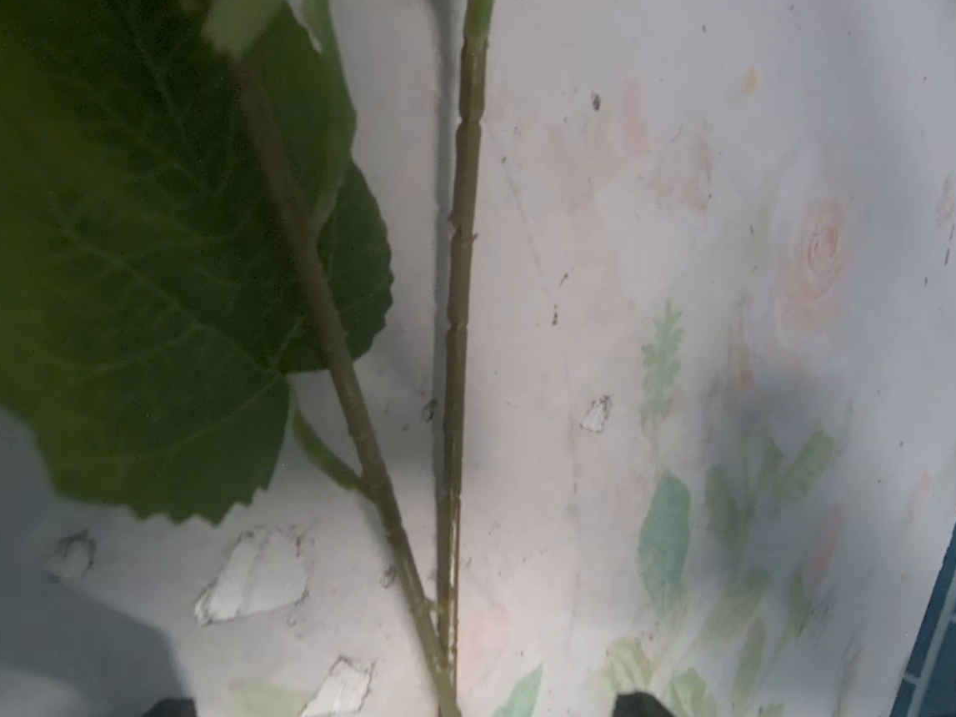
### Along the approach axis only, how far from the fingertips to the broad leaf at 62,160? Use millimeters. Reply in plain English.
Counting only the direction the gripper points, the broad leaf at 62,160 is ahead of the jaw tips by 14 millimeters.

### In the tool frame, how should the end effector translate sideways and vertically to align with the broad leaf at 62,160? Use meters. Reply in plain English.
The alignment correction needed for the broad leaf at 62,160 in the gripper frame is 0.043 meters to the left and 0.080 meters up.

